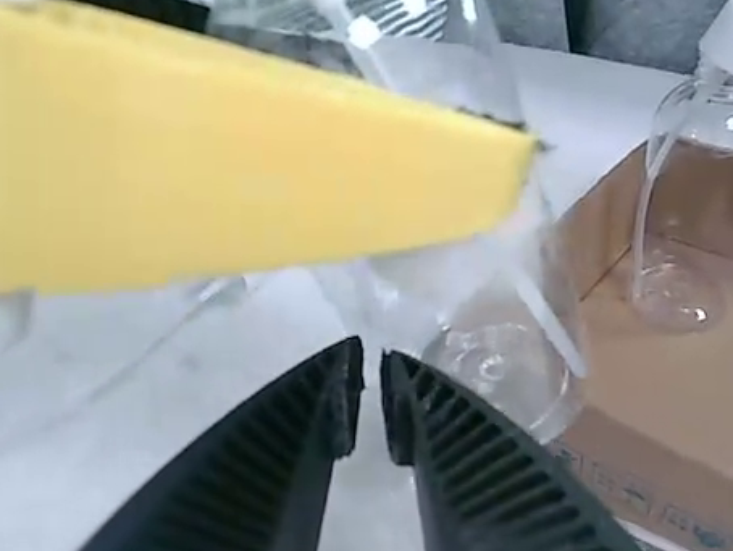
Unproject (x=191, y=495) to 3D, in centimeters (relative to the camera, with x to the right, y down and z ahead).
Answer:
(-2.3, 2.9, 9.7)

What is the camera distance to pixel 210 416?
288 mm

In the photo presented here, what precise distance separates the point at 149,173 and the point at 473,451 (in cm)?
6.1

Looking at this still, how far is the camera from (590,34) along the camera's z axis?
1.688ft

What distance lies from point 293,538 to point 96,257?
4.8cm

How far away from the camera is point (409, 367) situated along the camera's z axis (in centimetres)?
13.5

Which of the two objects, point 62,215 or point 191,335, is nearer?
point 62,215

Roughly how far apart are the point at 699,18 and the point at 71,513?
440 mm

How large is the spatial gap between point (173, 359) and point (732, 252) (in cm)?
23.3

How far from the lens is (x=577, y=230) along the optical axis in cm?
28.9

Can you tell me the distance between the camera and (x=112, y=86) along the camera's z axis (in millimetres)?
72

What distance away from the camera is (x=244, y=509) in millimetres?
96

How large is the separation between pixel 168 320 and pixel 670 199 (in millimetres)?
220

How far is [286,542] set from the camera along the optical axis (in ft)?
0.32

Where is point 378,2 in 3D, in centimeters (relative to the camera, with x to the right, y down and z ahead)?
(0.2, -3.8, 10.3)

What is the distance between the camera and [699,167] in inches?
10.05

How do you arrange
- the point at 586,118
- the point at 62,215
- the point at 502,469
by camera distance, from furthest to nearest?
the point at 586,118 → the point at 502,469 → the point at 62,215

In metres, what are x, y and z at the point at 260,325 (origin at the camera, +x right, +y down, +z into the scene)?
(-0.047, 0.022, 0.329)

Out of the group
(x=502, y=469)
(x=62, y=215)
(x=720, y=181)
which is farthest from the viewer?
(x=720, y=181)

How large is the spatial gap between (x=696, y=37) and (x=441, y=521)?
17.90 inches

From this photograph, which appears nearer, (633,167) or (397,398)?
(397,398)

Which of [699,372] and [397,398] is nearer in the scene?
[397,398]

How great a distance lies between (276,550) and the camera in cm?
9.2
